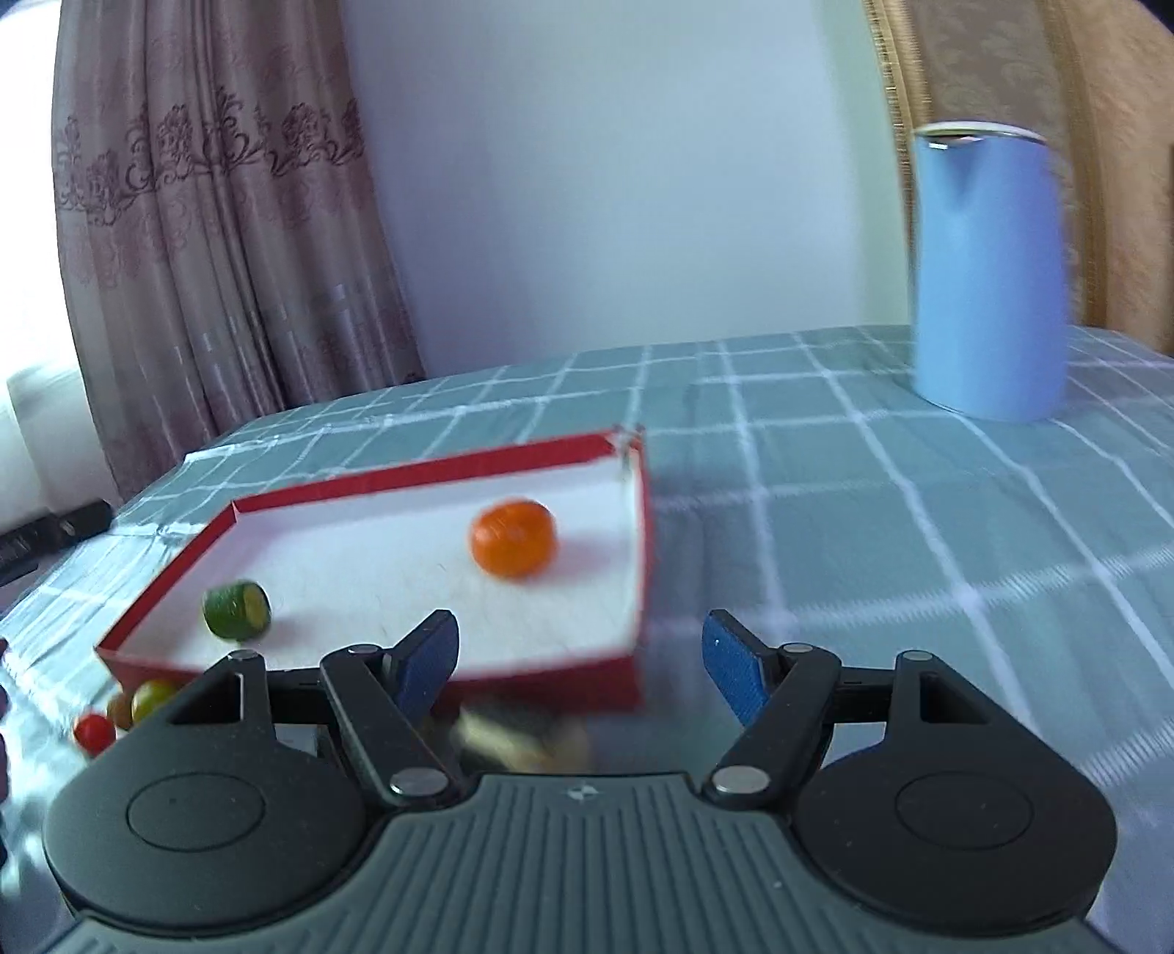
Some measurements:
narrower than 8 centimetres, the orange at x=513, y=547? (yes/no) Yes
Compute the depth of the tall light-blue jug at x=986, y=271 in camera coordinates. 30.8 centimetres
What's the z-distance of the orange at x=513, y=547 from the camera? 27.6 centimetres
